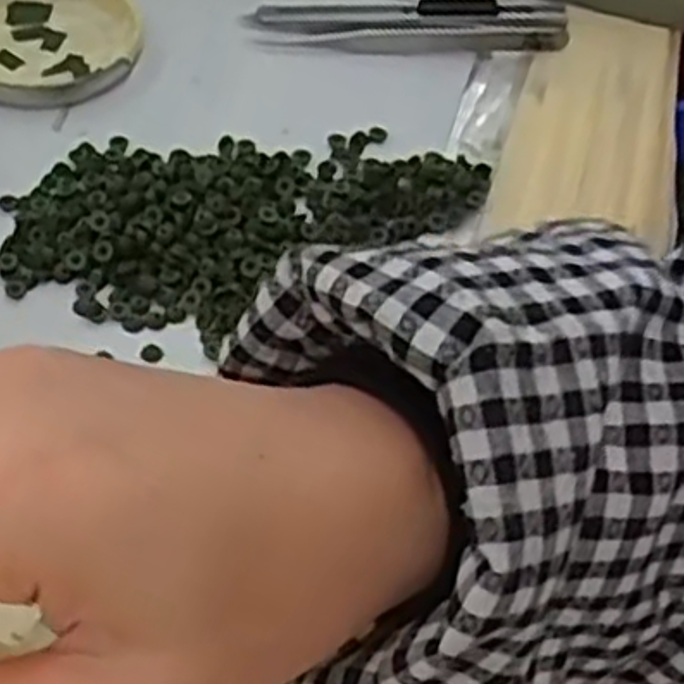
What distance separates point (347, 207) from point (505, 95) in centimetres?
10.5

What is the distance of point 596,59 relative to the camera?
18.56 inches

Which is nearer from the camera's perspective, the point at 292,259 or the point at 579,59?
the point at 292,259

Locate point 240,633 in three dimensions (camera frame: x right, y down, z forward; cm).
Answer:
(-1.8, 5.1, 18.2)

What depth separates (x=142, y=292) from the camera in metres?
0.36

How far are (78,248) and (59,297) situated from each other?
1.8cm

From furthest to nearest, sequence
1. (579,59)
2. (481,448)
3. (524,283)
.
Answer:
(579,59)
(524,283)
(481,448)

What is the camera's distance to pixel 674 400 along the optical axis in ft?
0.77

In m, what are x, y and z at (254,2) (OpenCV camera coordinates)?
(-0.040, -0.143, 0.480)

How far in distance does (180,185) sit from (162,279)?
38mm

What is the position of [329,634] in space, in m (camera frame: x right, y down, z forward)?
(-0.002, 0.053, 0.192)

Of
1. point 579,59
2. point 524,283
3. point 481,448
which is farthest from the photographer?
point 579,59

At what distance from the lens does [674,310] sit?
24.4 centimetres

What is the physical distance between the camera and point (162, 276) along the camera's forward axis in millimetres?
359

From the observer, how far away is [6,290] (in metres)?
0.35

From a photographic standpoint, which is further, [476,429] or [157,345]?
[157,345]

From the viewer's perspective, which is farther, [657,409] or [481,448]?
[657,409]

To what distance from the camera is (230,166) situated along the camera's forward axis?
39.4 centimetres

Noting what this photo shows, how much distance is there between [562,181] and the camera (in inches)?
17.31

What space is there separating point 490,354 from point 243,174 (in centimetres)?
22.0

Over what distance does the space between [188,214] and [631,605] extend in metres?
0.20

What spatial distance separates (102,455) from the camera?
17.3 centimetres

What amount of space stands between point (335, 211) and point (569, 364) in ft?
0.66
